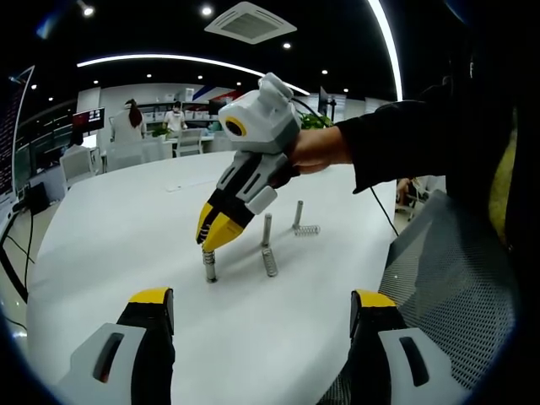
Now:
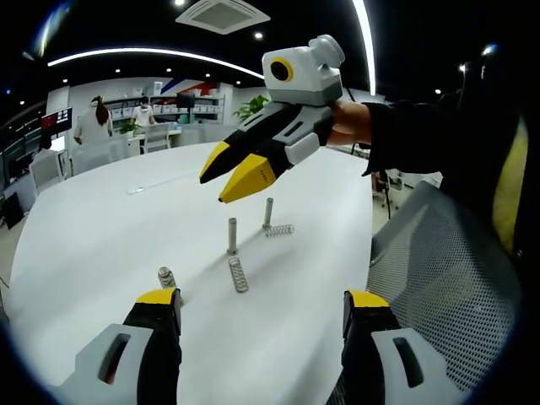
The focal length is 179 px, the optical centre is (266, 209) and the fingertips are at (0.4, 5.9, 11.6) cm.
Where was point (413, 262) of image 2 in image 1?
[423, 265]
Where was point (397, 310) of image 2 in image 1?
[408, 309]
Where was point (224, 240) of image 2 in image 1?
[259, 235]
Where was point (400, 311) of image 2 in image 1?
[410, 308]
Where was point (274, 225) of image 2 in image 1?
[303, 225]
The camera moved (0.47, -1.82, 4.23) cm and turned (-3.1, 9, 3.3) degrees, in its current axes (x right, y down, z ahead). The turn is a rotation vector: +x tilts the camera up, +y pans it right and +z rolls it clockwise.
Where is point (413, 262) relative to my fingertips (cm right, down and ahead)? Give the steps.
Match in image 1: (423, 265)
Lens distortion: too large to triangulate
Depth by eye ≈ 17.9 cm
Right of the camera ≈ 20.6 cm
Down from the camera ≈ 7.5 cm
From the fingertips = (right, down, depth) - fingertips = (20.6, 7.5, 17.9) - (0.4, 5.9, 11.6) = (20.2, 1.6, 6.3) cm
Would the fingertips close on that exact spot? no
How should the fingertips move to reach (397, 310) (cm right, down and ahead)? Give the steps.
Match in image 1: (408, 309)
Lens distortion: too large to triangulate
Depth by eye ≈ 14.7 cm
Right of the camera ≈ 16.1 cm
Down from the camera ≈ 12.4 cm
From the fingertips = (right, down, depth) - fingertips = (16.1, 12.4, 14.7) - (0.4, 5.9, 11.6) = (15.7, 6.5, 3.1) cm
Would the fingertips close on that exact spot? no
